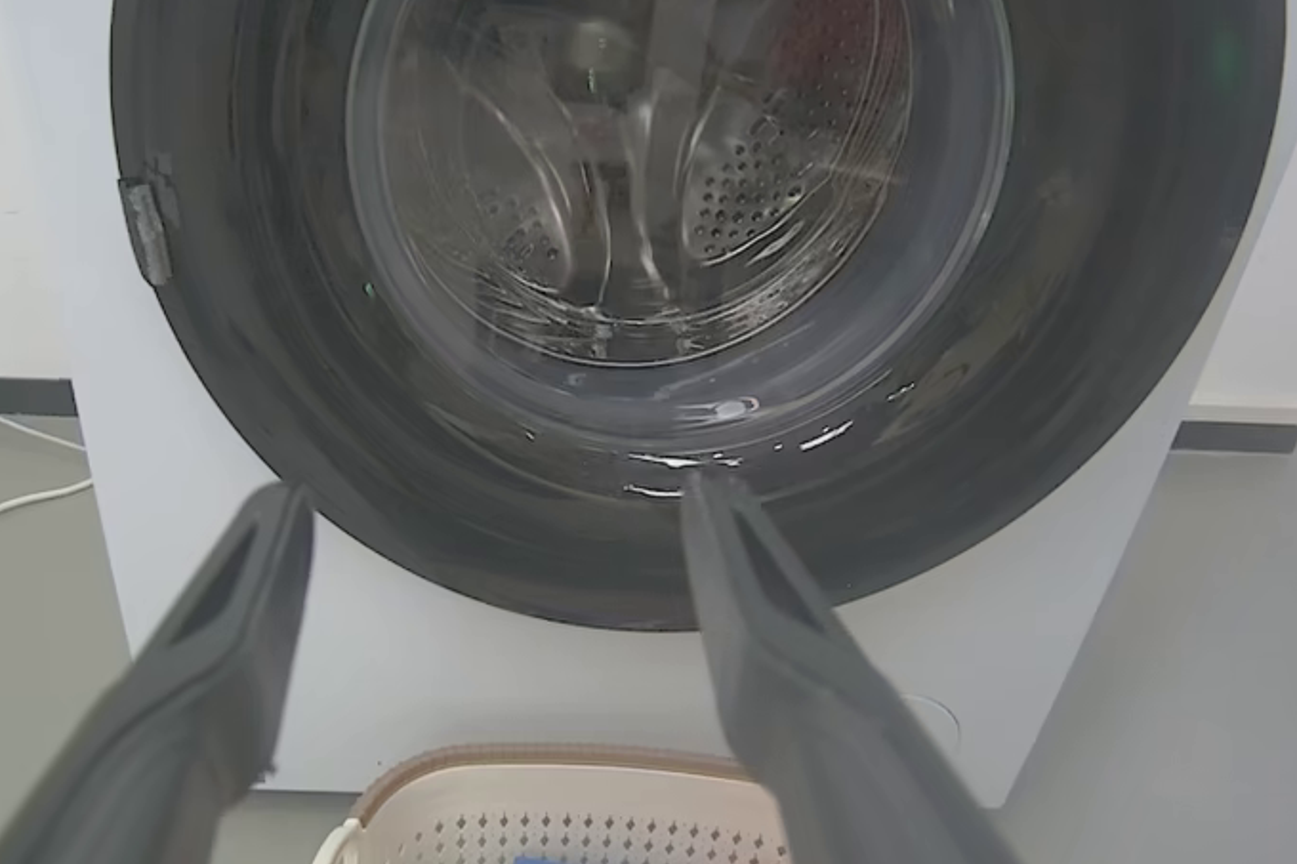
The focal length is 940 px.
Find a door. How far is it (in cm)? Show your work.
Location: (1137, 163)
Endpoints: (123, 205), (1250, 205)
Apparent size = 1250 - 123 = 1127 px
Actual size: about 48.3 cm
Depth = focal length * actual size / apparent size = 940 * 48.3 / 1127 = 40.3 cm
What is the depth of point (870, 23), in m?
0.436
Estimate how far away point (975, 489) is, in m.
0.460
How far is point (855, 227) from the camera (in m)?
0.500
